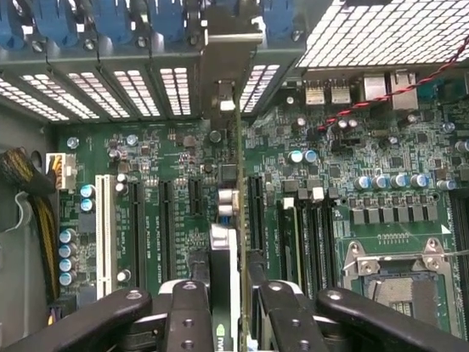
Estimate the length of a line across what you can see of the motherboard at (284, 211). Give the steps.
True size ≈ 28.0 cm
Edge pixels: (60, 208), (463, 215)
Apparent size = sqrt((463 - 60)^2 + (215 - 208)^2) = 403 px
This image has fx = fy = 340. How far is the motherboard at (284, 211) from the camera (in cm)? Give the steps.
Depth = focal length * true size / apparent size = 340 * 28.0 / 403 = 23.6 cm
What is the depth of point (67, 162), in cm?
21.5
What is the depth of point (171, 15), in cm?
12.0
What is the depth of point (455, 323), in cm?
22.4
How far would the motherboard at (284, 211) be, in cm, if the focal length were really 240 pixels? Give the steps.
Depth = focal length * true size / apparent size = 240 * 28.0 / 403 = 16.7 cm
